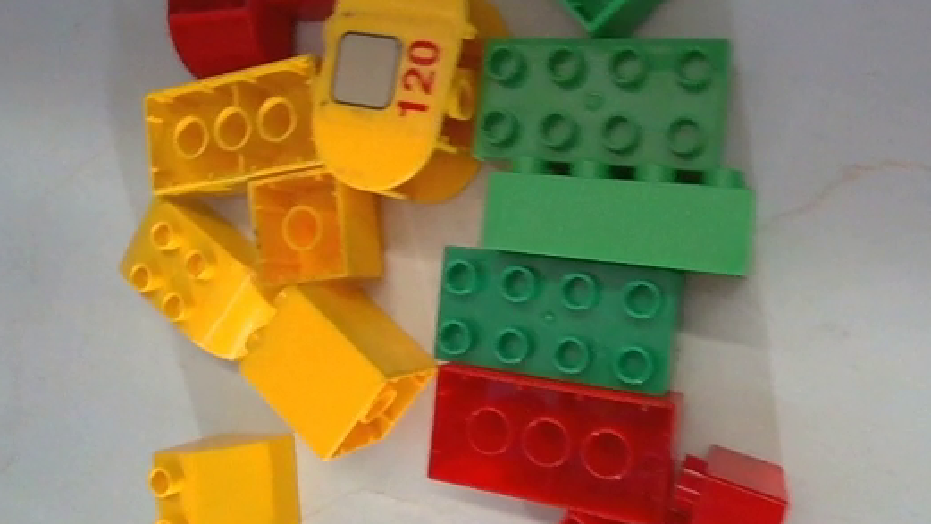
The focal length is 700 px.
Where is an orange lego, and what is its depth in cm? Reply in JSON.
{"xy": [231, 483], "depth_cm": 21.6}
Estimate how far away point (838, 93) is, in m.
0.174
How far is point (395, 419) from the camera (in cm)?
21.8
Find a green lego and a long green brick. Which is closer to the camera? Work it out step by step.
Green lego: pixel (588, 322), depth ≈ 17.8 cm
Long green brick: pixel (683, 228), depth ≈ 15.8 cm
Depths: 15.8 < 17.8
Closer: long green brick
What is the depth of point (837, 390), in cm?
17.8
